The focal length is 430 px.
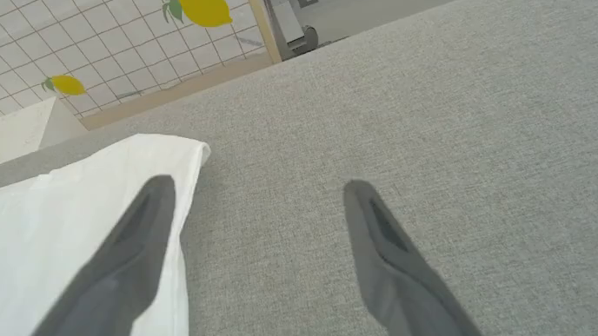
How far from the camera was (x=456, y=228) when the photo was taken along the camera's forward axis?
210 millimetres

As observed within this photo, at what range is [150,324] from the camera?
201mm

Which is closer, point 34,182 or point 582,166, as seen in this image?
point 582,166

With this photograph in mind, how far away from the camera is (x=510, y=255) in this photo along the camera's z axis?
0.198m

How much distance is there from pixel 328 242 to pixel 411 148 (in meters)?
0.073

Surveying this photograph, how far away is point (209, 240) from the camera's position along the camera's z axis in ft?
0.781

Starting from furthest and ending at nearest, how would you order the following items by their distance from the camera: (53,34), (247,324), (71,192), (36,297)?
(53,34), (71,192), (36,297), (247,324)

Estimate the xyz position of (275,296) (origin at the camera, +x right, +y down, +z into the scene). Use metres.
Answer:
(-0.012, 0.062, 0.209)

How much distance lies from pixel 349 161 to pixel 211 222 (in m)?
0.087

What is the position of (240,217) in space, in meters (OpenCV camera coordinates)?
(-0.034, 0.028, 0.243)

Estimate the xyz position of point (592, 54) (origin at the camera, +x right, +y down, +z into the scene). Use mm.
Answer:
(169, -66, 264)

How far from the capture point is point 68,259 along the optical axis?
0.254 metres

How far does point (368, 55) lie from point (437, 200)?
0.139 metres

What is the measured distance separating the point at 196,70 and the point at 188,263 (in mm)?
660

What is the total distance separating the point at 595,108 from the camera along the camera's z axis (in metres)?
0.237

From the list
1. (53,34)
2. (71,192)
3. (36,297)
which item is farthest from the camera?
(53,34)

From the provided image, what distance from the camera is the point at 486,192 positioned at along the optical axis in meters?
0.219

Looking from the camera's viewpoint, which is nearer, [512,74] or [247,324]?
[247,324]

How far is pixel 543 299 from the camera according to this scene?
0.184 m

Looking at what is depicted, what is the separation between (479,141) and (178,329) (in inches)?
7.13

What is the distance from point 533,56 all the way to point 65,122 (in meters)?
0.826

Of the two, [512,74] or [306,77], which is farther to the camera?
[306,77]

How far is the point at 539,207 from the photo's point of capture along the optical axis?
208 mm
